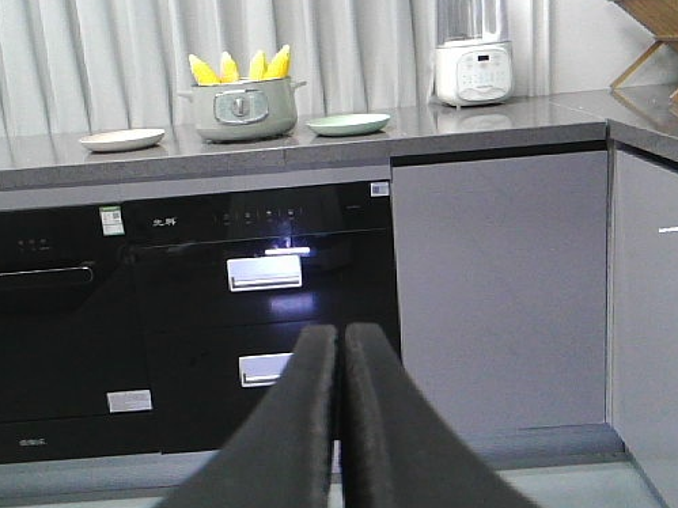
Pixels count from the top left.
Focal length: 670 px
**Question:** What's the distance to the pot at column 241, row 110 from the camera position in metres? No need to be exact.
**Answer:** 1.6

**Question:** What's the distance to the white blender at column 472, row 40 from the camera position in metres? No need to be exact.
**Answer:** 1.8

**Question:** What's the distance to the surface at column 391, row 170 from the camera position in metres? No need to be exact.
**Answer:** 1.4

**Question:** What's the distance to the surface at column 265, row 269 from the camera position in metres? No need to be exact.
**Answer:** 1.5

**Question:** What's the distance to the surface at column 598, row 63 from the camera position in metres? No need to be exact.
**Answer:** 2.0

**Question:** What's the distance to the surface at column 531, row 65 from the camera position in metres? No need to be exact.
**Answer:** 2.0

